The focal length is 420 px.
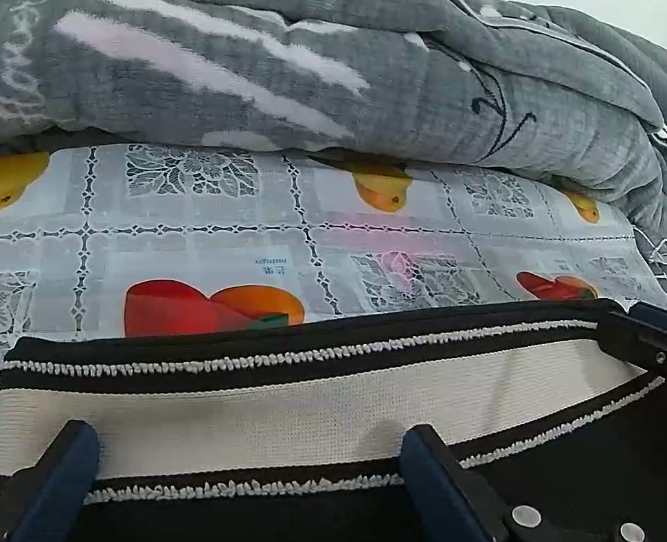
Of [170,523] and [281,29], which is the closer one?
[170,523]

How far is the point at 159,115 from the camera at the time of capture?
207 millimetres

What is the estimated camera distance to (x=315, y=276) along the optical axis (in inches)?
8.74

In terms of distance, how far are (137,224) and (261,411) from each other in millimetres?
147

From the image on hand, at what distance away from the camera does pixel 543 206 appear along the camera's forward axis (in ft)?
1.161

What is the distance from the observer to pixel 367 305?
0.717 ft

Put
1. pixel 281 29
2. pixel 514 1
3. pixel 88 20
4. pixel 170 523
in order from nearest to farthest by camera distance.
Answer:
pixel 170 523 < pixel 88 20 < pixel 281 29 < pixel 514 1

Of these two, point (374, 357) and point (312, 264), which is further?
point (312, 264)

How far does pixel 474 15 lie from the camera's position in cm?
26.7

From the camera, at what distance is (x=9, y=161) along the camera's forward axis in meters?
0.195

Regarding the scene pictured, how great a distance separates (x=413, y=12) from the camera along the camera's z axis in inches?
9.65

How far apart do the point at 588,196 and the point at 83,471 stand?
46.9 centimetres

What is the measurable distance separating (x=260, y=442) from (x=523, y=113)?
0.978 feet

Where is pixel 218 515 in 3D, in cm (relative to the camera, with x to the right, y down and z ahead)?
(-2.5, 5.7, 8.4)

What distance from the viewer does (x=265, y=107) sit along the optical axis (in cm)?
21.9

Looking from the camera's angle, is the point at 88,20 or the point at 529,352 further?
the point at 88,20

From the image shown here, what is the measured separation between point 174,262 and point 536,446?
177 mm

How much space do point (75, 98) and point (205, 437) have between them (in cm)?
19.7

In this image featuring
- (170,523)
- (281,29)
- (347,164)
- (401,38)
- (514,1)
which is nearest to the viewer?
(170,523)

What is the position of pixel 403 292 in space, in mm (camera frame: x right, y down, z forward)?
(39, 11, 234)

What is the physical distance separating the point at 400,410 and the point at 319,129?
17.9 cm

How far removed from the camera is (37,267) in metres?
0.171

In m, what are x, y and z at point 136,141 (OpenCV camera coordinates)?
(-0.115, -0.082, 0.228)
